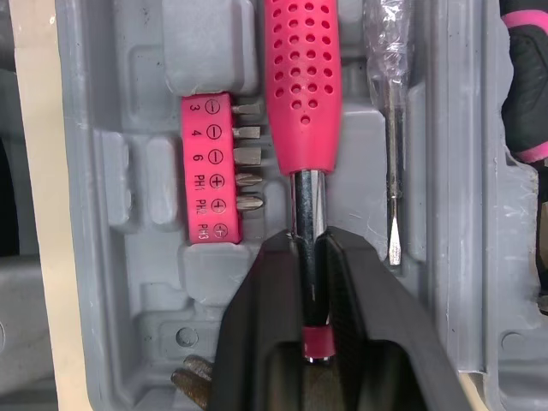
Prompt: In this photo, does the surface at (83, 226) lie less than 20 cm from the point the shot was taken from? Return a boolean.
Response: true

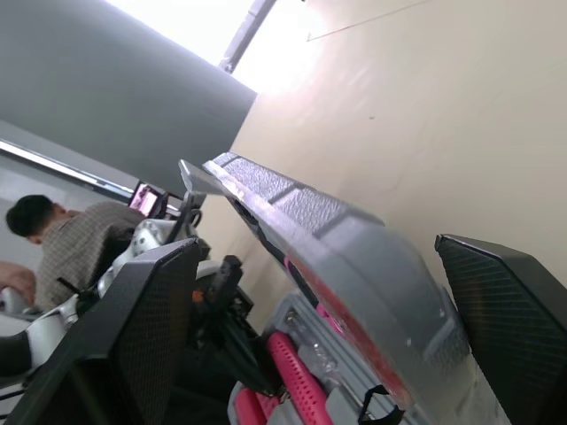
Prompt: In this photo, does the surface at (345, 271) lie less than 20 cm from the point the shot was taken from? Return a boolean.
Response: true

